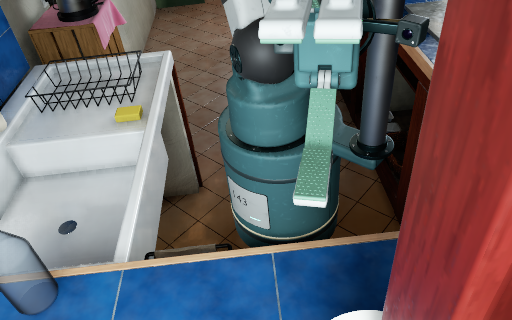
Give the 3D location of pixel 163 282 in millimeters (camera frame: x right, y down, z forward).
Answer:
(-199, 263, 877)

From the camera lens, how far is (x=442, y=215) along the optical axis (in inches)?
8.44

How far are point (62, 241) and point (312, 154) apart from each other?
1.157 m

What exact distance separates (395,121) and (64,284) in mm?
2282

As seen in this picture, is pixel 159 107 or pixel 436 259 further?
pixel 159 107

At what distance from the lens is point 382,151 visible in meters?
0.821

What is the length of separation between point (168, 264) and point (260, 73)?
0.468m

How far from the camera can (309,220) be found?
38.50 inches

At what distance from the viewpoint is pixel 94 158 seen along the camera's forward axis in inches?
59.74

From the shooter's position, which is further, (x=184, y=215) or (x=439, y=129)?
(x=184, y=215)

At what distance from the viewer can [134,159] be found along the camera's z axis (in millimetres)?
1534

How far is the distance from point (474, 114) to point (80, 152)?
4.965 feet

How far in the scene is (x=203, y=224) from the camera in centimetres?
220.1

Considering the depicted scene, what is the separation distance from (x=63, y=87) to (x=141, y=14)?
2.644 metres

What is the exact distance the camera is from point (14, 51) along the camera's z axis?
5.781 feet

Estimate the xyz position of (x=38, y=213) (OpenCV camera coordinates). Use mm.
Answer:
(-742, 183, 1394)

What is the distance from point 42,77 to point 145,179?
3.072ft

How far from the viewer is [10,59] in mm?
1725

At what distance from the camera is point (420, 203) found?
0.239 metres

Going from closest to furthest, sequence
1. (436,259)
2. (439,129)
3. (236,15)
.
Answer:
1. (439,129)
2. (436,259)
3. (236,15)

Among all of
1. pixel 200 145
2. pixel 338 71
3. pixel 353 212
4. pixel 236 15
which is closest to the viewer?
pixel 338 71

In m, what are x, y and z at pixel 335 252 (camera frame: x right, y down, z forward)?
(0.175, 0.203, 0.897)

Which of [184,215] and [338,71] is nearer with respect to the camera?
[338,71]
